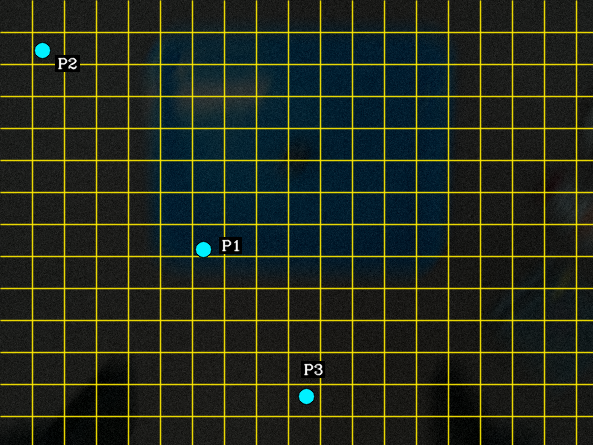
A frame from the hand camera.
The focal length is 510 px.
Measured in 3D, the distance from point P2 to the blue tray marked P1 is 29 centimeters.
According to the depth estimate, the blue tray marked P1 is 61 centimeters from the camera.
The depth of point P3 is 65 centimeters.
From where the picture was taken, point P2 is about 58 centimeters away.
